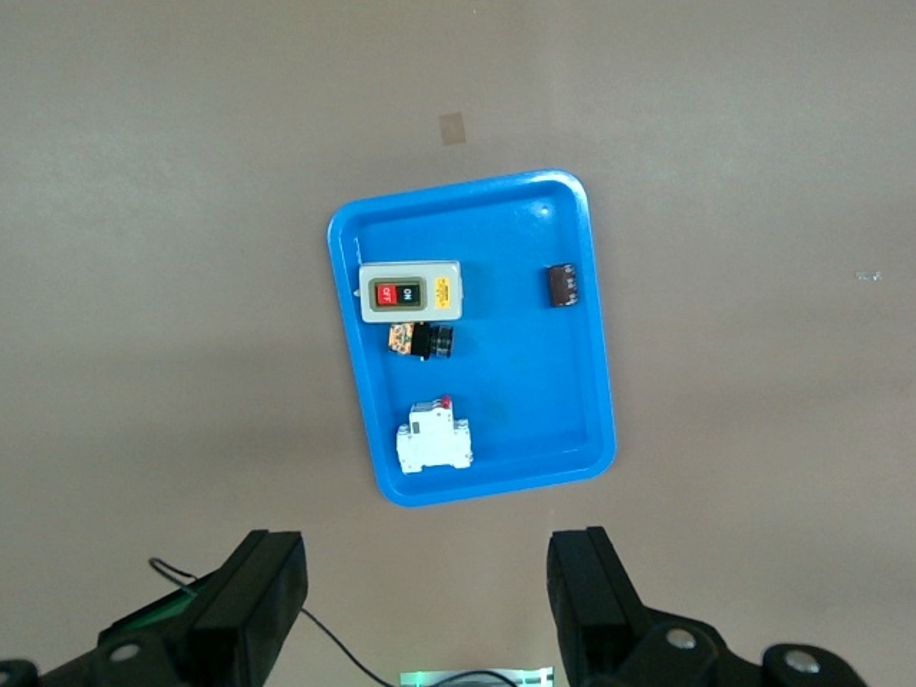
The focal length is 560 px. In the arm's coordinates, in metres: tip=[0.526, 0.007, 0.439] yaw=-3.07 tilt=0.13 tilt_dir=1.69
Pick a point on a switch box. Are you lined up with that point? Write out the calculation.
Switch box: pixel (412, 292)
Where the gripper would land: (450, 320)
Offset right in the picture ~ -0.034 m
Offset up in the picture ~ 0.037 m
Picture right, in the arm's axes = (cos(yaw), sin(yaw)) = (cos(-3.07), sin(-3.07)) = (-0.997, -0.072)
Picture up, in the arm's axes = (-sin(yaw), cos(yaw)) = (0.072, -0.997)
Move = offset right * picture right + offset up * picture up = -0.034 * (-0.997, -0.072) + 0.037 * (0.072, -0.997) = (0.037, -0.034) m
Goal = tip + move = (0.526, 0.007) + (0.037, -0.034) = (0.563, -0.027) m
Distance to move = sqrt(0.037**2 + (-0.034)**2) = 0.050 m
Lined up (within 0.02 m)? 0.050 >= 0.02, so no
